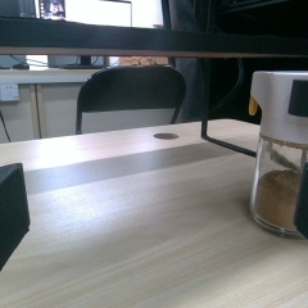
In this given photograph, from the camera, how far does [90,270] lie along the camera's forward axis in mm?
227

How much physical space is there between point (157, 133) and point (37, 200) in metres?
0.401

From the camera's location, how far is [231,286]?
22.0cm

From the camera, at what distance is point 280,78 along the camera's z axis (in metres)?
0.256

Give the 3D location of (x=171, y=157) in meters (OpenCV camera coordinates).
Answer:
(0.031, 0.006, 0.525)

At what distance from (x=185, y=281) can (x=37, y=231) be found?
5.96 inches

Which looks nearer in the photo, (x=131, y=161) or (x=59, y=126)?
(x=131, y=161)

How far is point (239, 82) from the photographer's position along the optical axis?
153.9 cm

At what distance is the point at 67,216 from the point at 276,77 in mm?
252

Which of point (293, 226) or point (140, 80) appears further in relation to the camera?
point (140, 80)

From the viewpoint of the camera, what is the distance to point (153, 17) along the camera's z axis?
6.636ft

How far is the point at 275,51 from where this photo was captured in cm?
38.5

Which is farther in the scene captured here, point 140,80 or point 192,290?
point 140,80

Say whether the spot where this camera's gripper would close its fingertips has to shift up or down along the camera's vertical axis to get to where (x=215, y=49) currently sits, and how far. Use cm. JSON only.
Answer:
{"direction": "up", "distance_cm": 13.1}

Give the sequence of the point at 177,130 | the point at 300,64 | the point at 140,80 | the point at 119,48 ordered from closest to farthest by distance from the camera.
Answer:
the point at 119,48, the point at 177,130, the point at 140,80, the point at 300,64

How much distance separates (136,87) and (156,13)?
1198 millimetres

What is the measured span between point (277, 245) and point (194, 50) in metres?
0.221

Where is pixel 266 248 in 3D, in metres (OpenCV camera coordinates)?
(0.105, 0.089, 0.271)

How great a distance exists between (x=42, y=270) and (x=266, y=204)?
22.2 cm

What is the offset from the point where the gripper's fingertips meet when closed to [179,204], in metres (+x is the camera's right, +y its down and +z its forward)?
(0.029, 0.055, 0.232)

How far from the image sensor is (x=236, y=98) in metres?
1.620

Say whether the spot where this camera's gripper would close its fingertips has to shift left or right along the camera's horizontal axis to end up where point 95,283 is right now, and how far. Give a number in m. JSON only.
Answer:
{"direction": "left", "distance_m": 0.047}

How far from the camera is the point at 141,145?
0.585 metres

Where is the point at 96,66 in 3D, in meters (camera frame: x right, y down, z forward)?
(-0.369, -0.565, 1.771)

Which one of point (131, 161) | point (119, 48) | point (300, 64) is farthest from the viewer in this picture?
point (300, 64)

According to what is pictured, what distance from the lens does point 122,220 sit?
30.4 cm

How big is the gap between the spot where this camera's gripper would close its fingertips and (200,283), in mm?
148
